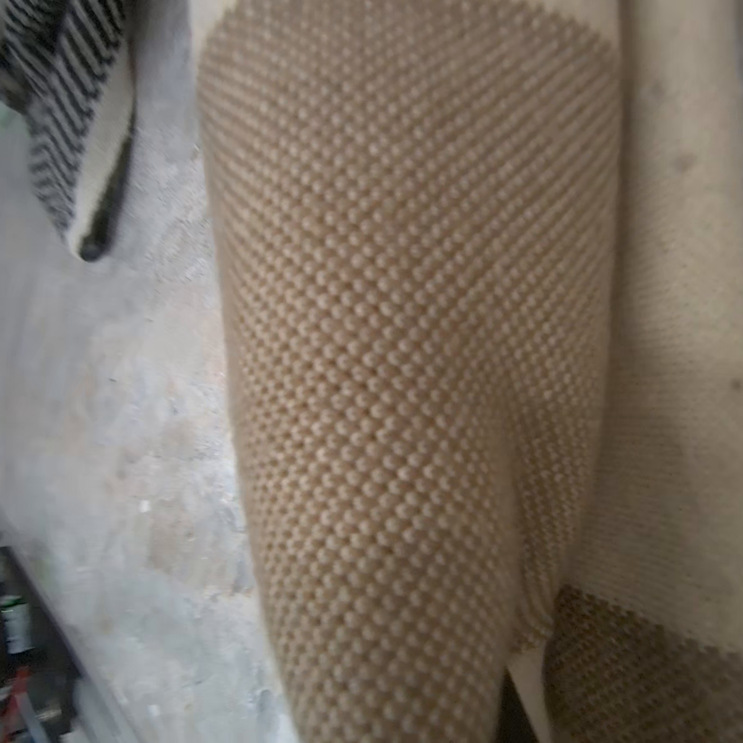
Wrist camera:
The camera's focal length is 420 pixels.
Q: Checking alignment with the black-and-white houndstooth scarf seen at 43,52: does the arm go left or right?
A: left
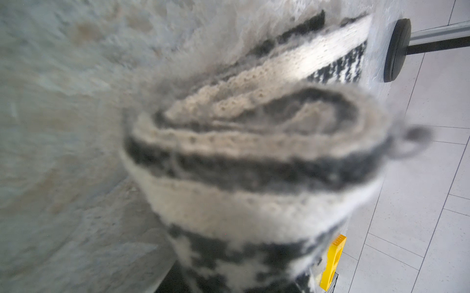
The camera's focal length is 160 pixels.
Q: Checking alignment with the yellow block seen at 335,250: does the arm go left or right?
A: right
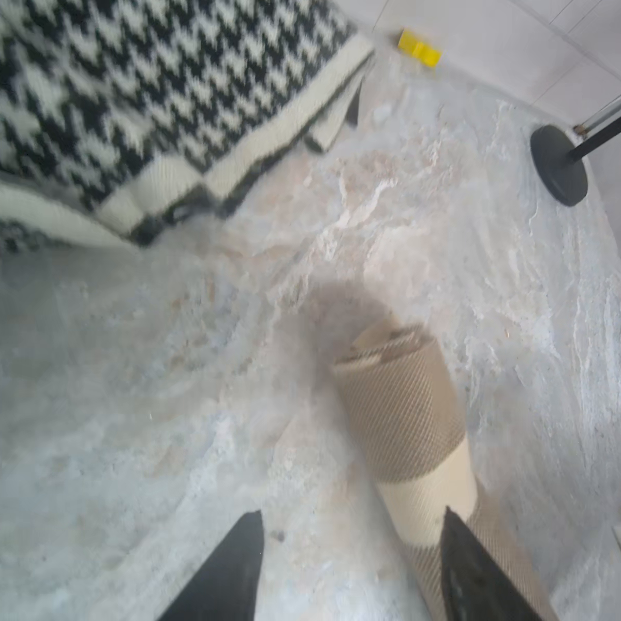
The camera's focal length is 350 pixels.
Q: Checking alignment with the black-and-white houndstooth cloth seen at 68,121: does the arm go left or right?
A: left
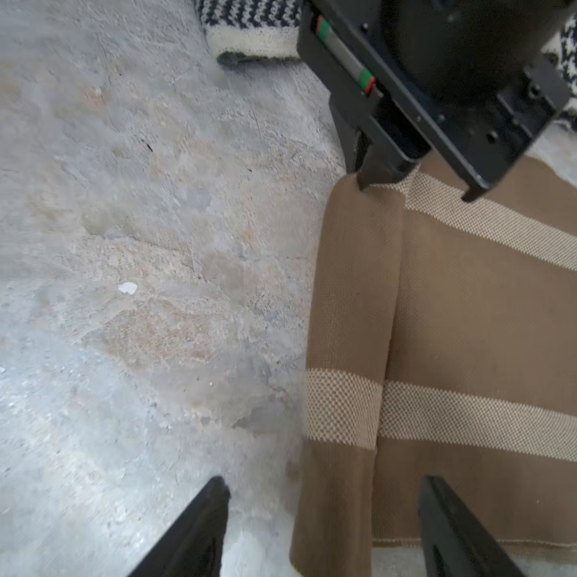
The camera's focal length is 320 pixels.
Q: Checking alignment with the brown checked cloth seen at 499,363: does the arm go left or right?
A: right
